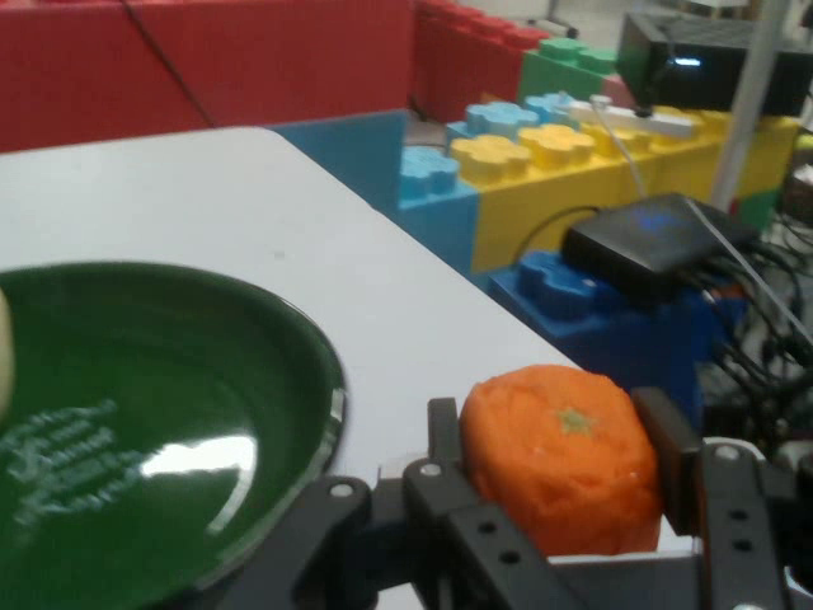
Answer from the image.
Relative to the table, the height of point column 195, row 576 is 3.5 cm.
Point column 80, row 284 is 2.7 cm above the table.
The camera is 21.9 cm above the table.
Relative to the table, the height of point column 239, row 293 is 3.2 cm.
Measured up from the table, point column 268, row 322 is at 2.8 cm.
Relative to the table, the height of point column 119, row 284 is 2.6 cm.
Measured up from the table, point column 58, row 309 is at 1.9 cm.
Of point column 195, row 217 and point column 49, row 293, point column 195, row 217 is lower.
